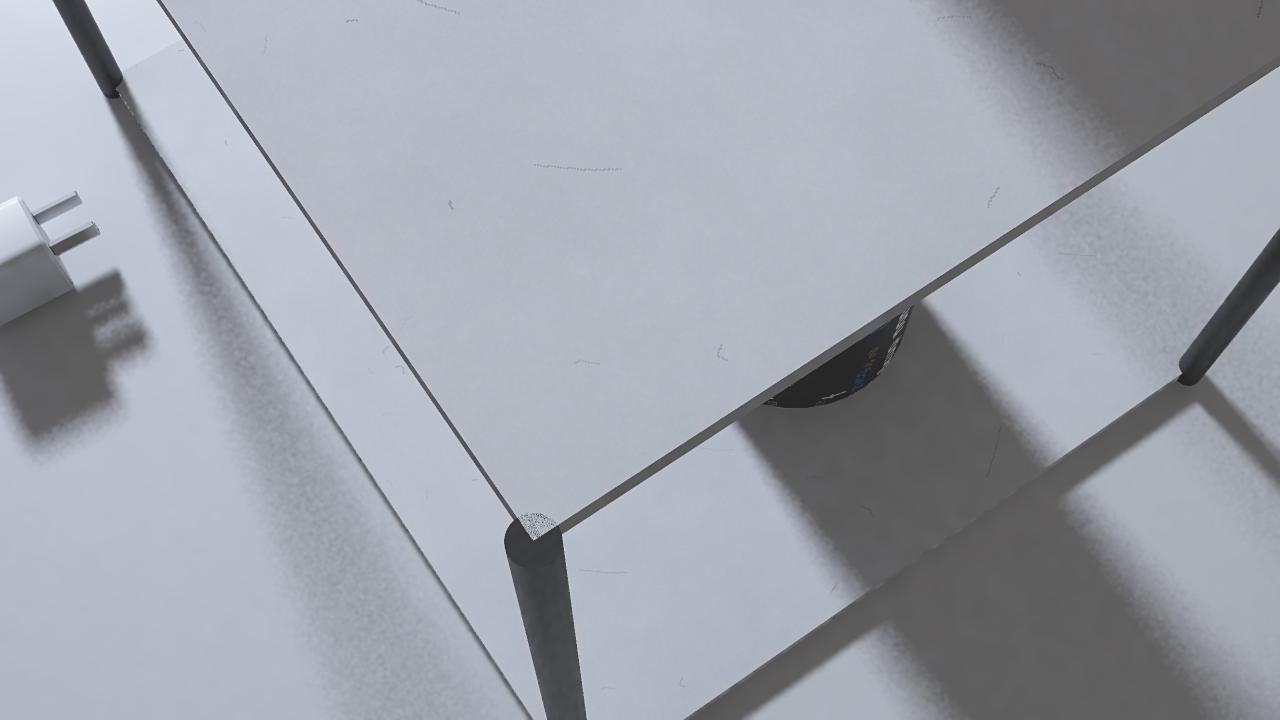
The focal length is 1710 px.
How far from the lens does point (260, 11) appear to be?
0.30 metres

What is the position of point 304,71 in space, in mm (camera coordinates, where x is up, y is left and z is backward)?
(49, 57, -292)

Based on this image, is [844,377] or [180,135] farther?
[180,135]

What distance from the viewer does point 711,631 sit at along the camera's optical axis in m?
0.51

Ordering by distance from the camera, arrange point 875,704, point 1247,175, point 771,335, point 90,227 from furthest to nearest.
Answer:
point 1247,175
point 90,227
point 875,704
point 771,335

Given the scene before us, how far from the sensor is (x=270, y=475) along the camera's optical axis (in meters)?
0.53

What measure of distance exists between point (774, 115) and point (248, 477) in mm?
292

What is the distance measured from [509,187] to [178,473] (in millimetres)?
283

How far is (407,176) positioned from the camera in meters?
0.28

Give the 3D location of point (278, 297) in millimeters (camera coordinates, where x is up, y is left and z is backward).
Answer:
(20, 116, -547)

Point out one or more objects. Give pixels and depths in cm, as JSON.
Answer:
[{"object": "plug", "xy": [35, 255], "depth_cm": 52.6}]

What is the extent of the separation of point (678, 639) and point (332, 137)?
25.7 cm

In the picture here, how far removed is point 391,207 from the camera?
28.2 centimetres

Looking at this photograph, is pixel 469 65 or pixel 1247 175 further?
pixel 1247 175

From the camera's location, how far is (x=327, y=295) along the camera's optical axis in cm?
54.8

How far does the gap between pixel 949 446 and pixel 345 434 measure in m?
0.19

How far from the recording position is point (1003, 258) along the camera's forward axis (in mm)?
554

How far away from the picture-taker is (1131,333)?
543mm
